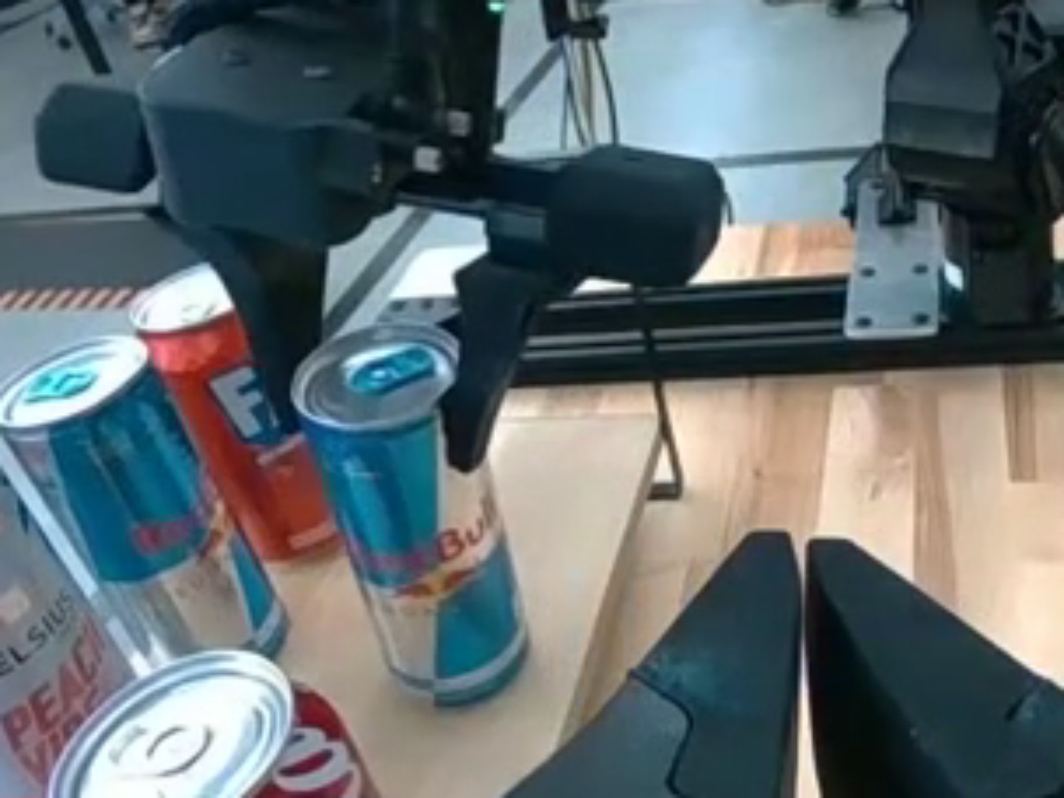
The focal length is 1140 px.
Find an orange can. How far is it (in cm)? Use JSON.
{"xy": [253, 449], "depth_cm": 45.2}
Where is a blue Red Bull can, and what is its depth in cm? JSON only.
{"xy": [418, 509], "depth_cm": 35.0}
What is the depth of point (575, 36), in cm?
109.3
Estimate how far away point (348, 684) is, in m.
0.43
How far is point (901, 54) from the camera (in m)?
0.52
